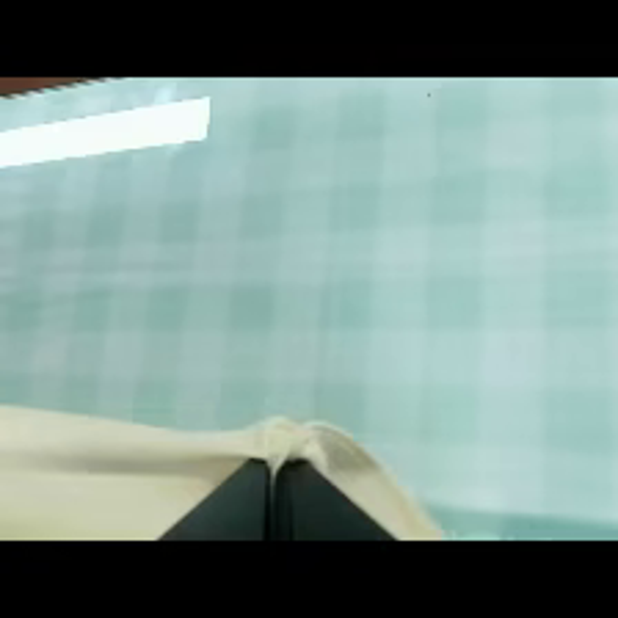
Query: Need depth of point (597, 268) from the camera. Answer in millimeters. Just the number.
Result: 429
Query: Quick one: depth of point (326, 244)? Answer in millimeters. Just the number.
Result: 511
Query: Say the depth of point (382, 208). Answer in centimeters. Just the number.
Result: 50.3
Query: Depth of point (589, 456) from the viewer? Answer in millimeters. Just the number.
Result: 403
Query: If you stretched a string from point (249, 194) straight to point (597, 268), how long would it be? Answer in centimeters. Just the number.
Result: 27.8
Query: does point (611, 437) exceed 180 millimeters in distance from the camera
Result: yes
